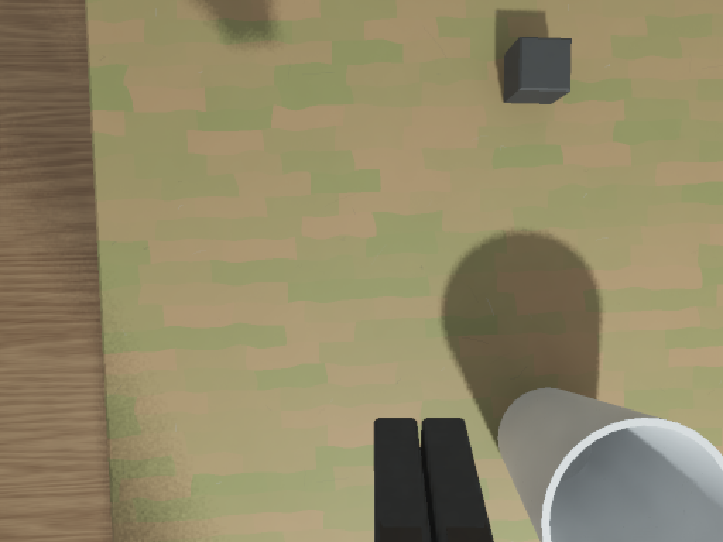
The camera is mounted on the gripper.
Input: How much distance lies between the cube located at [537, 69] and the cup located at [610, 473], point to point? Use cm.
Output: 20.5 cm
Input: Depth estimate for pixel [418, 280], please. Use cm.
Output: 29.2 cm
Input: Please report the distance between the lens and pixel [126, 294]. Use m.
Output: 0.284 m
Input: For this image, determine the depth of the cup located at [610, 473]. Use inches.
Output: 10.9 in
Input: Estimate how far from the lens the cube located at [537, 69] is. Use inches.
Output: 10.4 in
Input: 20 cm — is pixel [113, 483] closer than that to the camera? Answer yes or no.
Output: no
